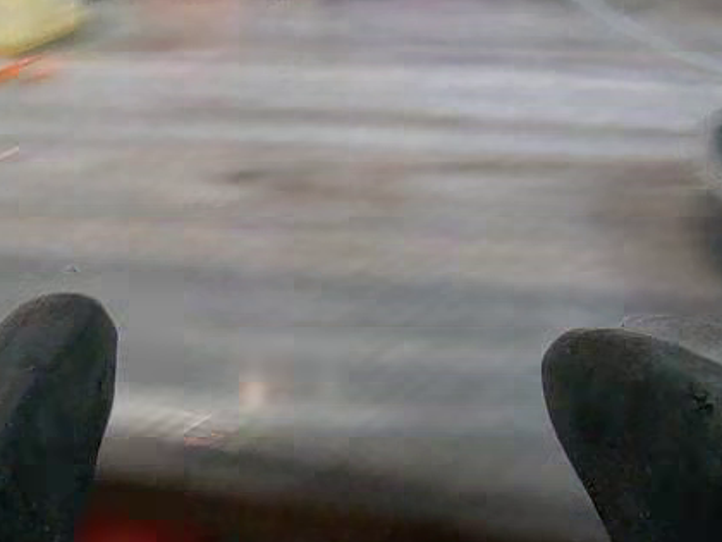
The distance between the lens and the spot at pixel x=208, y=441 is 146 mm.
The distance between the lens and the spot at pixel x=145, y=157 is 249 mm.
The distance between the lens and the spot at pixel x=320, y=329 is 177 mm.
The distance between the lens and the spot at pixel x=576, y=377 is 100 mm.
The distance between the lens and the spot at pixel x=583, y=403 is 97 mm.
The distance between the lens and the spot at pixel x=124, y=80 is 317 mm.
